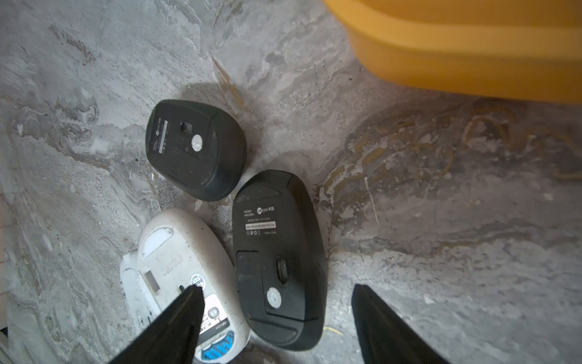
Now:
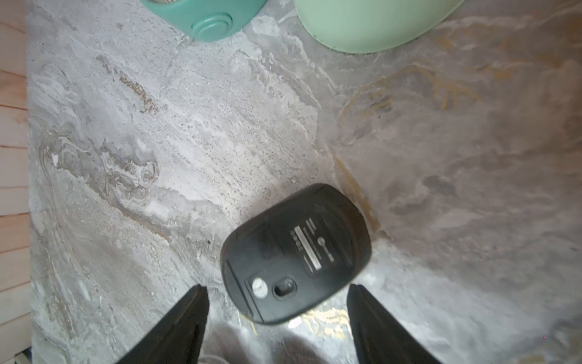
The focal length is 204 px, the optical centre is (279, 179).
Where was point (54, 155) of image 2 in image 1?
[19, 125]
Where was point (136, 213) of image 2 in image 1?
[84, 155]
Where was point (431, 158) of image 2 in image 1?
[269, 40]
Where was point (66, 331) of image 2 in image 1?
[34, 289]
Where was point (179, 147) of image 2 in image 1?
[111, 86]
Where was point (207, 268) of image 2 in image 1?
[137, 183]
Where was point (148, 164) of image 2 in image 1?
[91, 108]
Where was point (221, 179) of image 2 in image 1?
[142, 103]
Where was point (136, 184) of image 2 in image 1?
[83, 129]
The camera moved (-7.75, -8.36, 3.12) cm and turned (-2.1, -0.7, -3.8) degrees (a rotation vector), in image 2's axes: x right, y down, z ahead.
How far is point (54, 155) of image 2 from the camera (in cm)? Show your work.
Same point in image 1: (19, 125)
Lens distortion: small
With the camera's turn undone = (19, 125) rotated by (2.1, 0.7, 3.8) degrees = (27, 101)
Shift in y = 101 - 155 = -54 px
Pixels from centre = 101 - 179 = -78 px
Depth = (focal length * move down - pixels from centre * move ahead) / shift = (204 * (-8.36) - (-78) * 3.12) / (-54) = (-1705.44 - (-243.36)) / (-54) = -1462.08 / (-54) = 27.1 cm
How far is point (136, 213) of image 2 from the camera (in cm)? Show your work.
Same point in image 1: (84, 155)
Lens distortion: small
With the camera's turn undone = (84, 155) rotated by (2.1, 0.7, 3.8) degrees = (90, 135)
Shift in y = 135 - 213 = -78 px
Pixels from centre = 135 - 179 = -44 px
Depth = (focal length * move down - pixels from centre * move ahead) / shift = (204 * (-8.36) - (-44) * 3.12) / (-78) = (-1705.44 - (-137.28)) / (-78) = -1568.16 / (-78) = 20.1 cm
